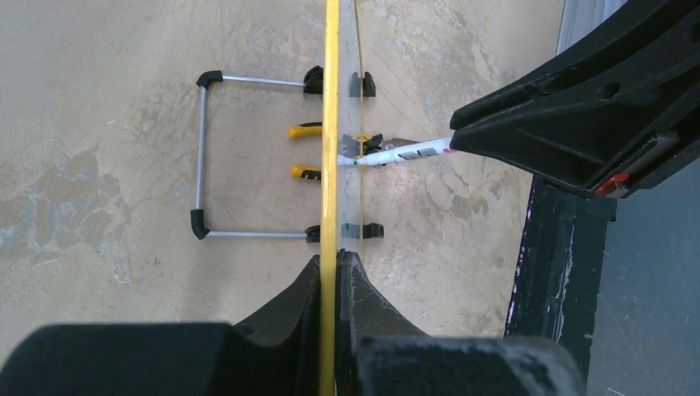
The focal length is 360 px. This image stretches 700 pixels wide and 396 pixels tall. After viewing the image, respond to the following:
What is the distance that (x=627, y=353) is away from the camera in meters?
0.413

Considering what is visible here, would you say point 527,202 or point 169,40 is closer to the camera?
point 169,40

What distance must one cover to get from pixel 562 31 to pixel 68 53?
572mm

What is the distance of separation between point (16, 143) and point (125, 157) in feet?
0.258

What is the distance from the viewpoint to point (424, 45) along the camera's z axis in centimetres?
41.4

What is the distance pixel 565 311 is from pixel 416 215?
0.680ft

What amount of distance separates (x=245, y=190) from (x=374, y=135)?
0.139 m

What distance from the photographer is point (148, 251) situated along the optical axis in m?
0.298

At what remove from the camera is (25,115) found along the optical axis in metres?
0.290

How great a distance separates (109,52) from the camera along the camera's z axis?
316 millimetres

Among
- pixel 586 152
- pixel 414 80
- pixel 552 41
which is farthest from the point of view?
pixel 552 41

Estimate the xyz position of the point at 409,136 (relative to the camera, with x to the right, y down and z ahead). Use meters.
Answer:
(0.058, -0.070, 0.387)

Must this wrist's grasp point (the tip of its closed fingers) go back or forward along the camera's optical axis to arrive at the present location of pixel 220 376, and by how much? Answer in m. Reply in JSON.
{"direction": "back", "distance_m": 0.115}

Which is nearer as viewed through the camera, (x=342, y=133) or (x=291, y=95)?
(x=342, y=133)

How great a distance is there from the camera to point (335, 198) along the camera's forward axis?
0.414 ft

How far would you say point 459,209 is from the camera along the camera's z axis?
389mm

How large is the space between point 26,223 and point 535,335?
487 mm

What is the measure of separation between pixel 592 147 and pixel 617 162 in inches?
0.58

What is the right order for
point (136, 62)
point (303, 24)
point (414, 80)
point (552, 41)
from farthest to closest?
1. point (552, 41)
2. point (414, 80)
3. point (303, 24)
4. point (136, 62)

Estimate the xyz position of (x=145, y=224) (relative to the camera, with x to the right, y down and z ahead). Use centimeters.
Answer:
(-17.9, 2.0, 30.1)

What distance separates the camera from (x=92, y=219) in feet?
0.953

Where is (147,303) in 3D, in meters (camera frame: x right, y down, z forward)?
(-0.173, 0.085, 0.291)

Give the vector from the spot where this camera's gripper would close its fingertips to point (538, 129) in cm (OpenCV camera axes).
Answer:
(10.5, -6.2, 3.9)

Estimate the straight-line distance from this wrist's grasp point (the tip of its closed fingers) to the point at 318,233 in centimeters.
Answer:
19.5

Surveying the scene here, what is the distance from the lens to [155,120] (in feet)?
1.041

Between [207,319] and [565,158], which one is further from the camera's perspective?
[207,319]

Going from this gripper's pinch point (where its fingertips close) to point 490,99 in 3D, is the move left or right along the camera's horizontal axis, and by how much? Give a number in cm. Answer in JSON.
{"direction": "right", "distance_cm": 8.5}
